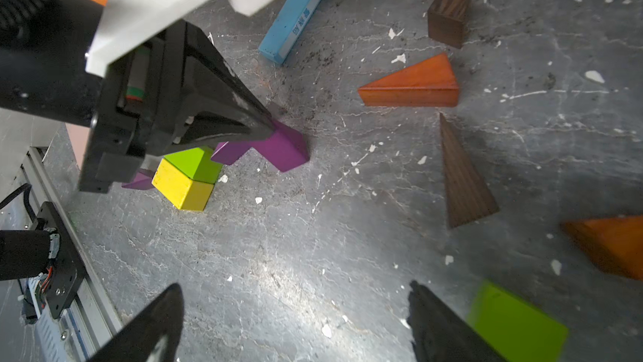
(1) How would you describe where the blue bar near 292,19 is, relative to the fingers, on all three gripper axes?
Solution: Left by 0.4 inches, up by 3.3 inches and forward by 8.6 inches.
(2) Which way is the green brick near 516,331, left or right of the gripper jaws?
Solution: Right.
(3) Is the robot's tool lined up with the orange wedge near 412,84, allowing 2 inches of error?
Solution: No.
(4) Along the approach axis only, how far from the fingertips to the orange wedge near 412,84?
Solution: About 4.2 inches.
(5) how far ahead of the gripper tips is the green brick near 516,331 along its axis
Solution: About 0.4 inches.
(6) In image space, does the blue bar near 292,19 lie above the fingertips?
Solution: Yes.
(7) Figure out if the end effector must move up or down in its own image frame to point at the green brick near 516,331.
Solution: Down.
